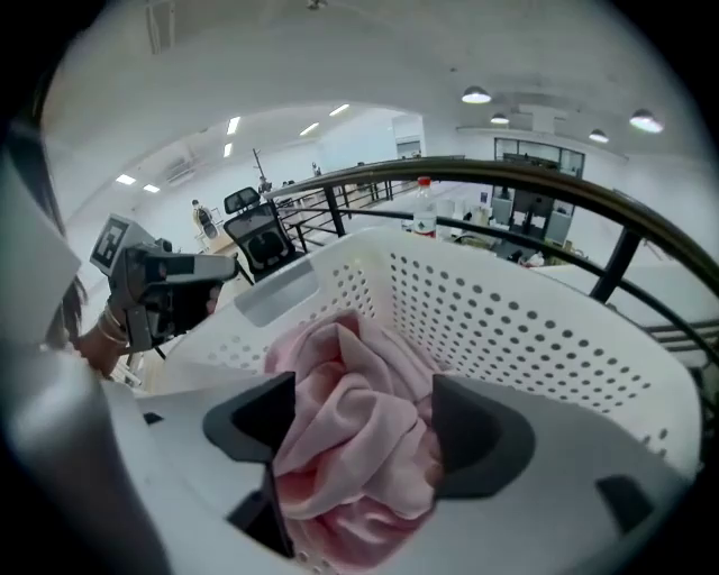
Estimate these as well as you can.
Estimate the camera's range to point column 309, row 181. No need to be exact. 42 in
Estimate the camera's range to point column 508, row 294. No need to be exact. 4 in
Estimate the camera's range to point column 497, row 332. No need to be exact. 5 in
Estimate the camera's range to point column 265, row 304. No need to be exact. 6 in
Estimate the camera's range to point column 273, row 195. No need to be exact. 65 in
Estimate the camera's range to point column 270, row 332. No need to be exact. 6 in
